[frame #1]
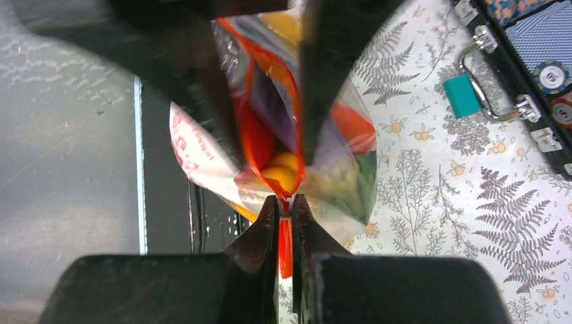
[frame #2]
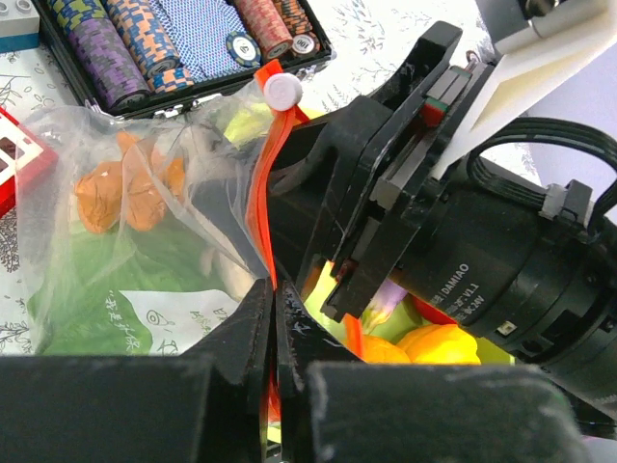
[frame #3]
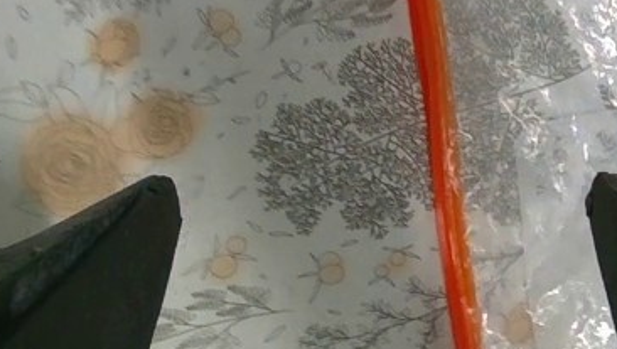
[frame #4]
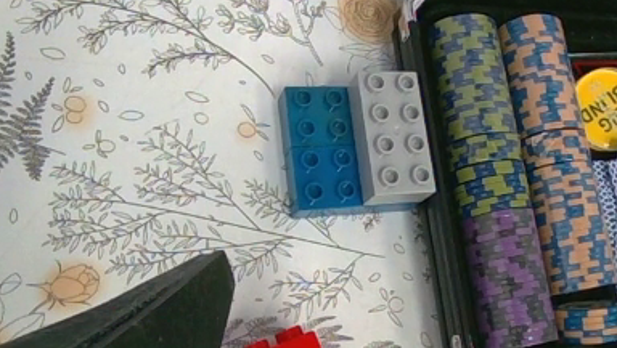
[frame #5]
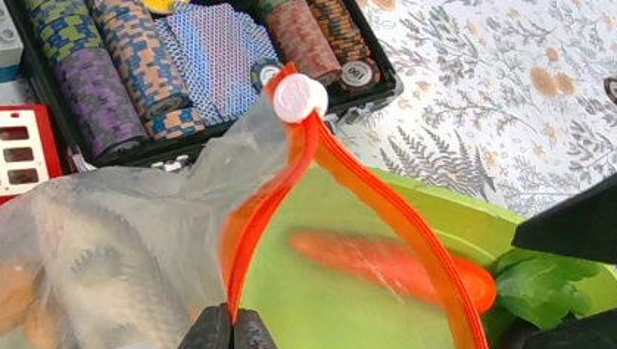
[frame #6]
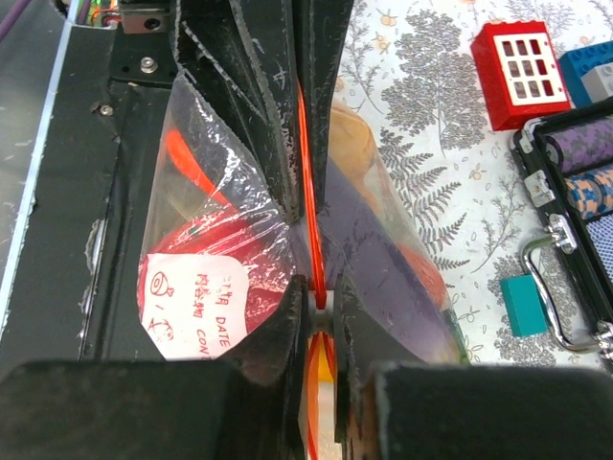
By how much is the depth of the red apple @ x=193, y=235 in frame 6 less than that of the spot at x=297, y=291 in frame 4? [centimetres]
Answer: 16.6 centimeters
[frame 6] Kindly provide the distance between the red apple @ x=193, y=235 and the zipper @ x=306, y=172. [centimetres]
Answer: 6.1 centimeters
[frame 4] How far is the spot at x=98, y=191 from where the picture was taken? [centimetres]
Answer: 33.7 centimeters
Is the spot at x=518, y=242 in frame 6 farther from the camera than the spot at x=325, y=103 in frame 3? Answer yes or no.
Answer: Yes
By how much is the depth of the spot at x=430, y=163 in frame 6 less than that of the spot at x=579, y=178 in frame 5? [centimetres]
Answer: 33.3 centimeters
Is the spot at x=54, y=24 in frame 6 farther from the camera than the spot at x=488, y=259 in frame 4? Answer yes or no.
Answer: Yes
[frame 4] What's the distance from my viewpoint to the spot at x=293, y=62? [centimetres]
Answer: 37.7 centimeters
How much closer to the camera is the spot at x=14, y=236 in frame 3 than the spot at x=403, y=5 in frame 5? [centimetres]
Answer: 35.2 centimeters
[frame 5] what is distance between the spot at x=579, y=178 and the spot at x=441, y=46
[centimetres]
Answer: 20.9 centimeters
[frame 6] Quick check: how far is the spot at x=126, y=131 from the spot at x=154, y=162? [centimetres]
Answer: 3.7 centimeters
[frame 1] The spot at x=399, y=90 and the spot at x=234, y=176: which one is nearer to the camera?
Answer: The spot at x=234, y=176
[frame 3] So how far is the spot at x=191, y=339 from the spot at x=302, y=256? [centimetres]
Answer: 6.1 centimeters
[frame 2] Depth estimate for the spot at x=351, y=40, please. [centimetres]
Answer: 58.6 centimeters
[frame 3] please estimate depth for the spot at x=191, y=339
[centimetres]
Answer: 33.9 centimeters
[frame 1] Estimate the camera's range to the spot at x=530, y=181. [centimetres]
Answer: 35.9 centimeters
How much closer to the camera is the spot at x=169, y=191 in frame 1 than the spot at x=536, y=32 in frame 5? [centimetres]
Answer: 41.9 centimeters
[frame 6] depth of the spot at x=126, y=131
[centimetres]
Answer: 36.4 centimeters
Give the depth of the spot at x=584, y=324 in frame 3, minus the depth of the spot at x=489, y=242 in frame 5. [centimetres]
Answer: -17.5 centimeters
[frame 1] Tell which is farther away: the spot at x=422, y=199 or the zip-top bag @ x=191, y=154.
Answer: The spot at x=422, y=199
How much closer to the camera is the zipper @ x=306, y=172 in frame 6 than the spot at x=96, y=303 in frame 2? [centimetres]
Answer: 11.7 centimeters
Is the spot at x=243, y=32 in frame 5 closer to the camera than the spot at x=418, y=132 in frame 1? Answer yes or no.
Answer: No
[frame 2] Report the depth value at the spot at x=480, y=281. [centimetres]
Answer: 14.6 centimeters
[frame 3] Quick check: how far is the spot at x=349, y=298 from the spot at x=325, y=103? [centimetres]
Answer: 8.9 centimeters
